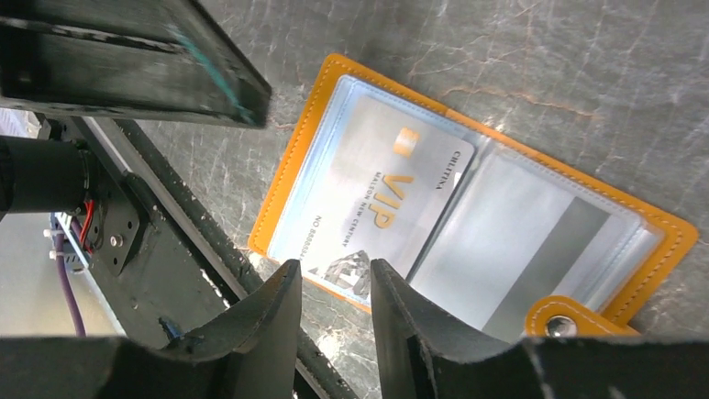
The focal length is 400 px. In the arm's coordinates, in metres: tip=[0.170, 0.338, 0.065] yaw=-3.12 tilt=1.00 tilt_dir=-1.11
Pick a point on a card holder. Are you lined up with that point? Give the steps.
Card holder: at (639, 238)
Spot straight below the gripper: (399, 254)
Error right in the image: about 0.095 m
Error up in the image: about 0.011 m
Image right, in the arm's axes = (cos(yaw), sin(yaw)) = (cos(-3.12), sin(-3.12)) = (-1.000, -0.022)
Image up, in the arm's axes = (-sin(yaw), cos(yaw)) = (0.022, -1.000)
Move = error right * image right + error up * image up = 0.095 * (-1.000, -0.022) + 0.011 * (0.022, -1.000) = (-0.095, -0.013) m
New position = tip + move = (0.170, 0.338) + (-0.095, -0.013) = (0.075, 0.325) m
Length of the move = sqrt((-0.095)^2 + (-0.013)^2) = 0.096 m
Lined up (within 0.02 m)? 0.096 >= 0.02, so no
